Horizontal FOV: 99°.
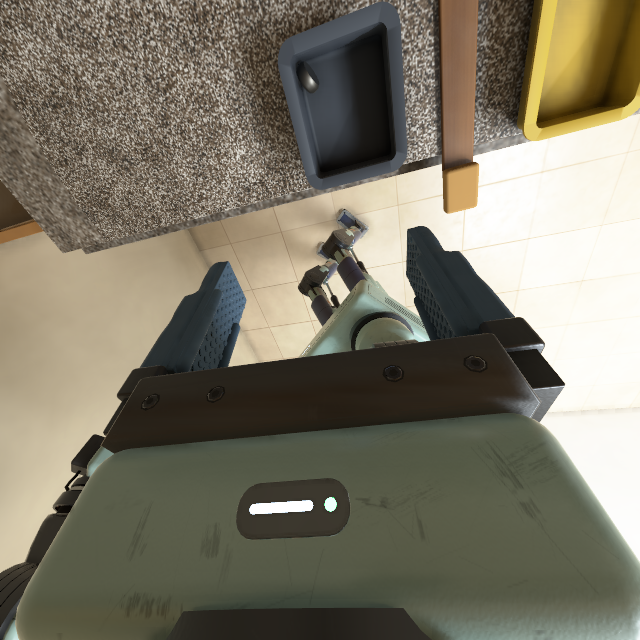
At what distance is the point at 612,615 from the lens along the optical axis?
0.103 feet

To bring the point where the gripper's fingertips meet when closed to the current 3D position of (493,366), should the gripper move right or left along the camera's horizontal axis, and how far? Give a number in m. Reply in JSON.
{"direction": "right", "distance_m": 0.038}

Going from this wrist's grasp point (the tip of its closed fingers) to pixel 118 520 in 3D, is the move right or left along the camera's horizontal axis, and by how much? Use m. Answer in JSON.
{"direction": "left", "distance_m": 0.036}

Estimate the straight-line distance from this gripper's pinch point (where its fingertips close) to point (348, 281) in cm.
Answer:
76.1

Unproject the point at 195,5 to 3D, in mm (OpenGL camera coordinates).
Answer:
(-146, 368, -315)

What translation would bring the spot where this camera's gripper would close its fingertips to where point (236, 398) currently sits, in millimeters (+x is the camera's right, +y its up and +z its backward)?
(-20, -48, 86)

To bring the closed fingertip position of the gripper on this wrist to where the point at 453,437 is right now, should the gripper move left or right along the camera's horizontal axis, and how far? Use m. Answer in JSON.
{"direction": "right", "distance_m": 0.024}

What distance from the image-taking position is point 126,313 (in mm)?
1038

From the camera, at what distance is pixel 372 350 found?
68mm

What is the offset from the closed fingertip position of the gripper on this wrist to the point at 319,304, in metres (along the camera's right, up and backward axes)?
(-0.001, 0.029, -0.862)

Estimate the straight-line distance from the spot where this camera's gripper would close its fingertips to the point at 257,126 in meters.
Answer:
0.346

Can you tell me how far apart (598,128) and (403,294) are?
998 millimetres

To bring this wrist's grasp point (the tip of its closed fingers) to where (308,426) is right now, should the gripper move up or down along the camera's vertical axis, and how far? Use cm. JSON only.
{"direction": "down", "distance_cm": 5.1}

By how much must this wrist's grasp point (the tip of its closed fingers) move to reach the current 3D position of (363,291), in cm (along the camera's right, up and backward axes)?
(10.5, 4.0, -50.0)

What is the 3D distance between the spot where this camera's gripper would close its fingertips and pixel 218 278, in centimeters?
5.3

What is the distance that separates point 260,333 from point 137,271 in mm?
881

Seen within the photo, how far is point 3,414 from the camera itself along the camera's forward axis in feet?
2.209

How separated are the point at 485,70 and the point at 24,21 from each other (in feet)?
1.883

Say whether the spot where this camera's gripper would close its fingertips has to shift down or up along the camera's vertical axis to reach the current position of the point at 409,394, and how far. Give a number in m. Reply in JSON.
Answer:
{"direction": "down", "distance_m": 0.045}

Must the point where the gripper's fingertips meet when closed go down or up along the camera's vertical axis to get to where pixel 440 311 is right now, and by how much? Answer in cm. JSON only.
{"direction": "down", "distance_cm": 2.6}
